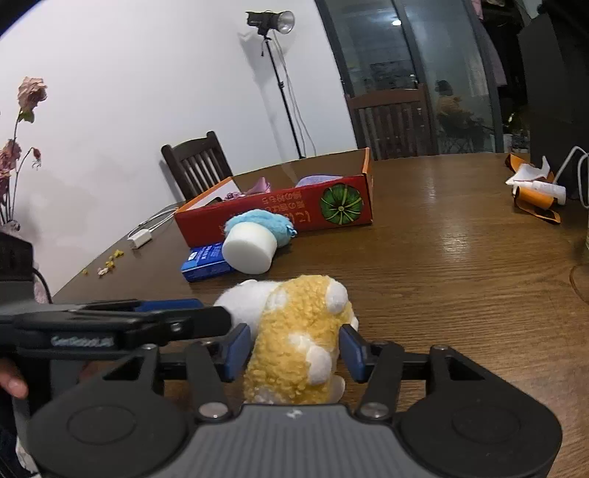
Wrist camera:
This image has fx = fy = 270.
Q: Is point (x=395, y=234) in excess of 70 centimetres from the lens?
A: no
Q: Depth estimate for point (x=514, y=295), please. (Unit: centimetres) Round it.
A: Around 18 centimetres.
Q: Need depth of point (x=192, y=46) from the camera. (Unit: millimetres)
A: Somewhere near 1059 millimetres.
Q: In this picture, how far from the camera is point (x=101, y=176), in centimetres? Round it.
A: Roughly 71 centimetres.
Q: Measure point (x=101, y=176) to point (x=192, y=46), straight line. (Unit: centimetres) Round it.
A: Just about 98 centimetres.
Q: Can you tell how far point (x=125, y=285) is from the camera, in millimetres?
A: Its depth is about 426 millimetres.
